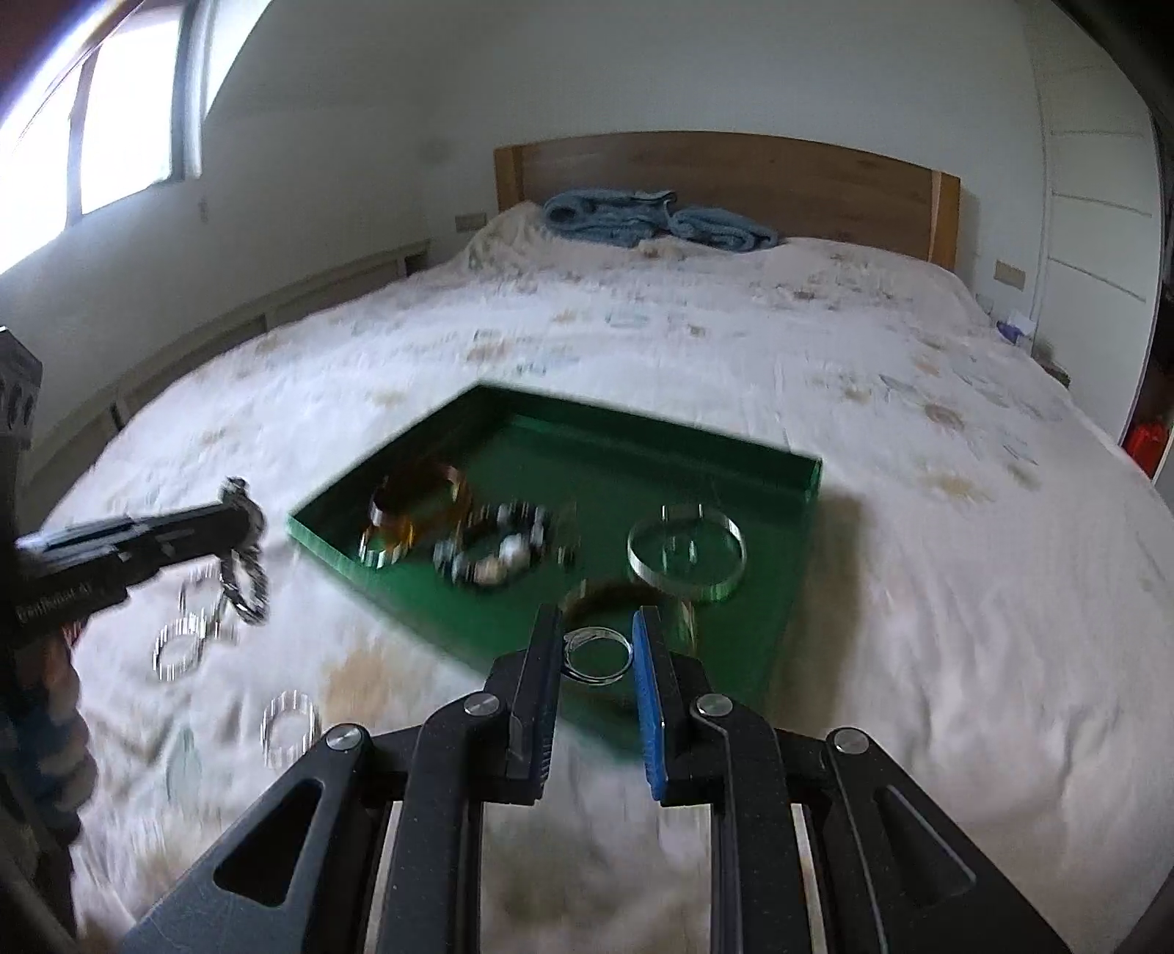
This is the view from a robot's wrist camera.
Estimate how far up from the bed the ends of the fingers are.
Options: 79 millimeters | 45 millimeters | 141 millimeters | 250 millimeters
79 millimeters
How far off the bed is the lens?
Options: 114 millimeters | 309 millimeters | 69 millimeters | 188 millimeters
188 millimeters
